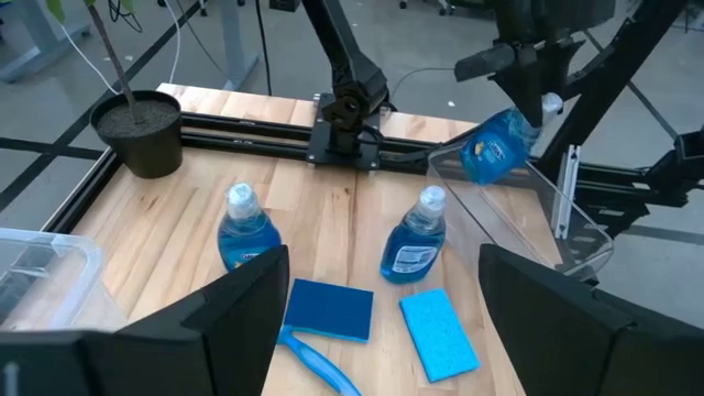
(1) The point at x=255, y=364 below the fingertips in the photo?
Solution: Yes.
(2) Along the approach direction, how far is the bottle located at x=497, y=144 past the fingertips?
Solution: About 35.7 centimetres.
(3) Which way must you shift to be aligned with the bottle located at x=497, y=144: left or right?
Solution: Right.
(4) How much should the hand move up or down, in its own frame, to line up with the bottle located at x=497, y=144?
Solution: Down by 3.2 centimetres.
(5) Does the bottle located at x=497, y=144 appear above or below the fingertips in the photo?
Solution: Above.
